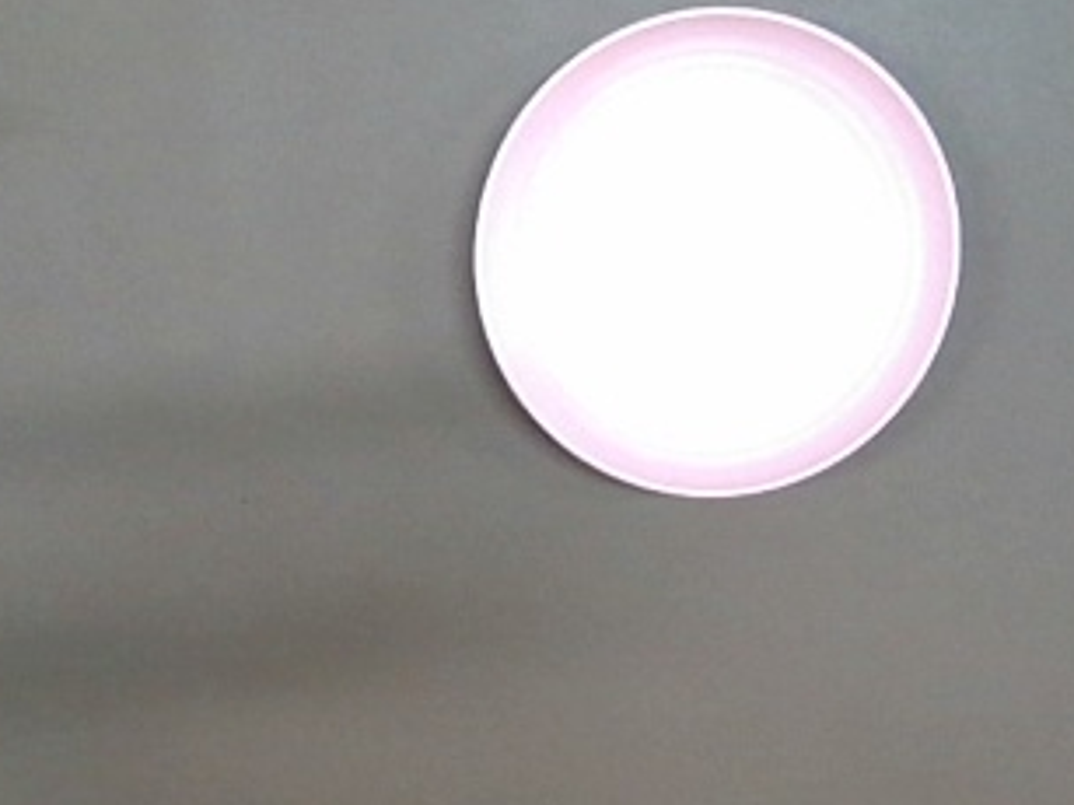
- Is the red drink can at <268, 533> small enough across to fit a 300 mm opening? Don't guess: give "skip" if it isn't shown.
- skip
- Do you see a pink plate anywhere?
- yes
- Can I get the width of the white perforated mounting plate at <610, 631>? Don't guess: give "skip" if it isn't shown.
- skip
